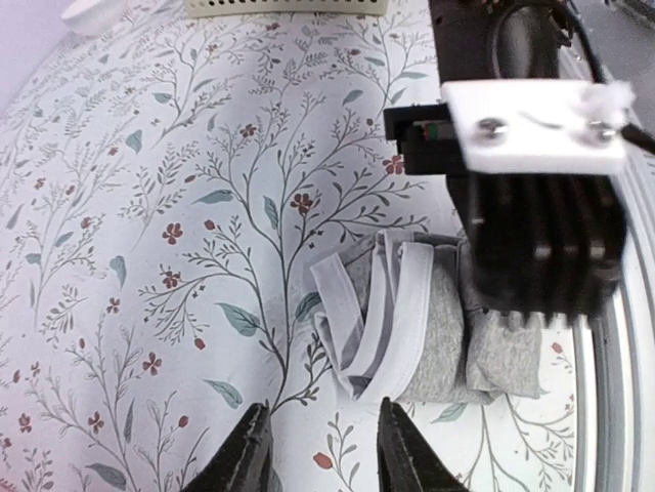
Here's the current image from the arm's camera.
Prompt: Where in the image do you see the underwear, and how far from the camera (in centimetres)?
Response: x=436, y=337, 17cm

